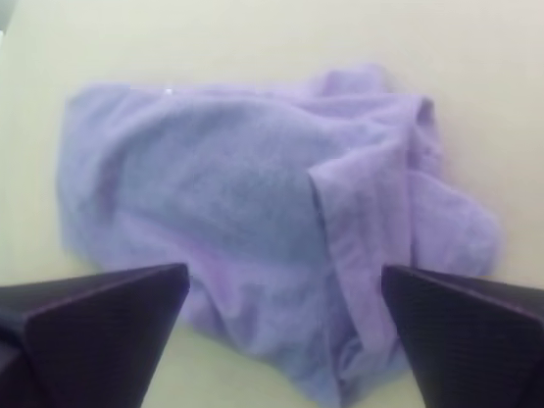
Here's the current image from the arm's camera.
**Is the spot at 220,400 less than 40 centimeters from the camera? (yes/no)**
Yes

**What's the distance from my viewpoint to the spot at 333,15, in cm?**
About 20.3 centimeters

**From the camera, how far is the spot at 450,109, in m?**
About 0.175 meters

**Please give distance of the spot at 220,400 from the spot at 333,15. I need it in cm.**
About 29.3 centimeters

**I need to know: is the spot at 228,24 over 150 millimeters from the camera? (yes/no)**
Yes

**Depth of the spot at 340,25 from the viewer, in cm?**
About 20.1 centimeters

